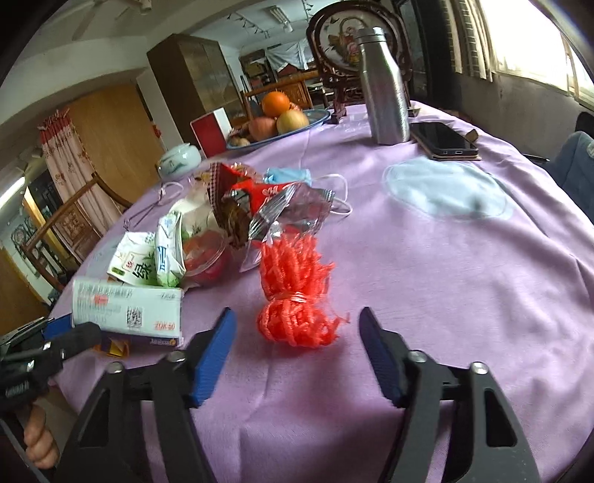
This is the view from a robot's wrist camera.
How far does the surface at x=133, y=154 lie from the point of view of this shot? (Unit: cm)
About 173.5 cm

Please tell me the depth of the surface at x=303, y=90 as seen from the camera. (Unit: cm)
About 103.9 cm

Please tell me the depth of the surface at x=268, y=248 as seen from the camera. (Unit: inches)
About 5.3 in

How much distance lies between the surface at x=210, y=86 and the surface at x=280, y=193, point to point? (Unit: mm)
About 2906 mm

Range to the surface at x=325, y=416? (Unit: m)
About 0.095 m

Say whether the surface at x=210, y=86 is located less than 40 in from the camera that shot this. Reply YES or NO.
NO

